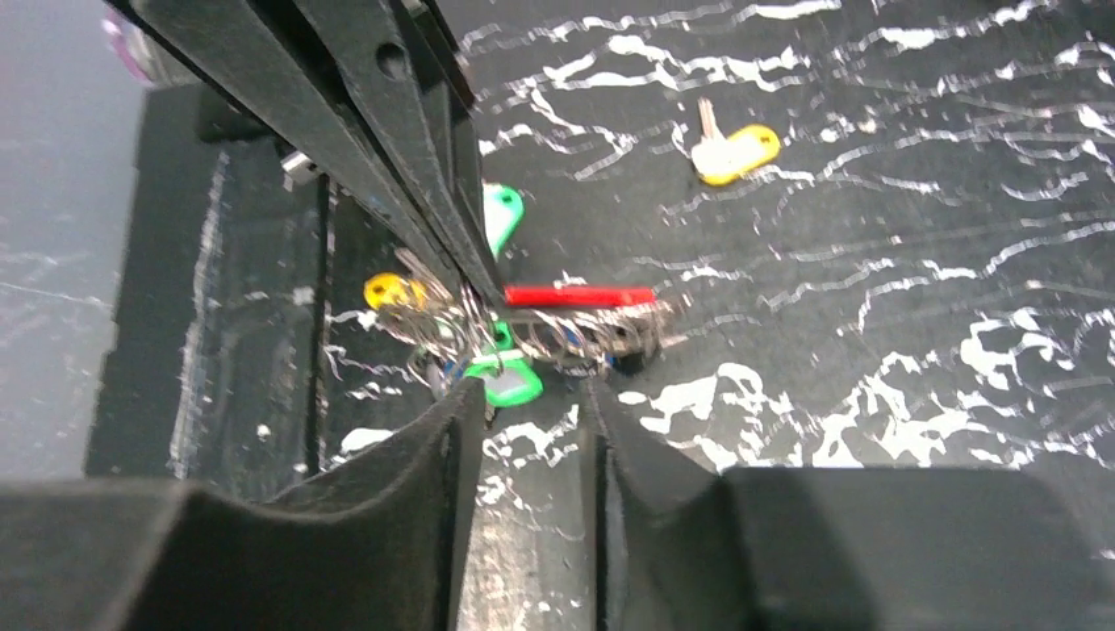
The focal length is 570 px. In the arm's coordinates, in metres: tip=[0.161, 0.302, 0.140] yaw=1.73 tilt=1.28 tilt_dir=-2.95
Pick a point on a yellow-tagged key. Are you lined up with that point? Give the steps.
Yellow-tagged key: at (730, 157)
Where the gripper would land if lowered vertically: (571, 464)
Offset right in the picture ≈ 0.090 m
Offset up in the picture ≈ 0.157 m
Picture right, in the arm's axes = (cos(yaw), sin(yaw)) = (cos(1.73), sin(1.73)) = (-0.159, 0.987)
Picture up, in the arm's axes = (-sin(yaw), cos(yaw)) = (-0.987, -0.159)
Move = offset right · picture right + offset up · picture up = 0.090 · (-0.159, 0.987) + 0.157 · (-0.987, -0.159) = (-0.169, 0.064) m
Target = tip + move = (0.161, 0.302) + (-0.169, 0.064) = (-0.008, 0.366) m
Distance to move = √((-0.169)² + 0.064²) = 0.181 m
Lined up (within 0.02 m)? 0.181 ≥ 0.02, so no
